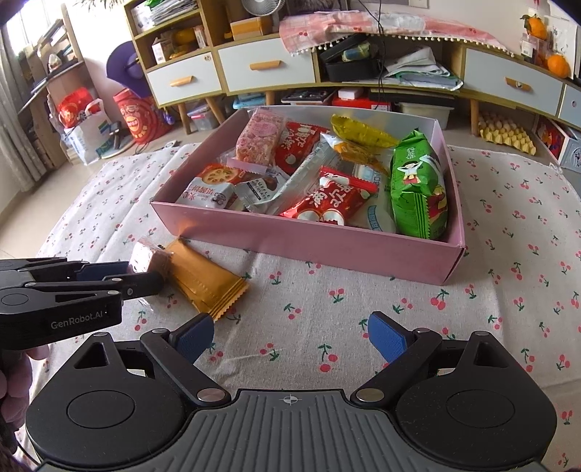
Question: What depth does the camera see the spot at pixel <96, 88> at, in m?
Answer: approx. 1.247 m

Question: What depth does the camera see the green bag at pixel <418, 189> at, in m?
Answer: approx. 0.171 m

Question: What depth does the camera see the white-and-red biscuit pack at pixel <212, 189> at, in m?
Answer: approx. 0.228 m

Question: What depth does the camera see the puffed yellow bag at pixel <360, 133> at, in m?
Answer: approx. 0.230 m

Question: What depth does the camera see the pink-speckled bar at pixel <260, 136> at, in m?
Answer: approx. 0.247 m

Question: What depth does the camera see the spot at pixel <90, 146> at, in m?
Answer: approx. 1.268 m

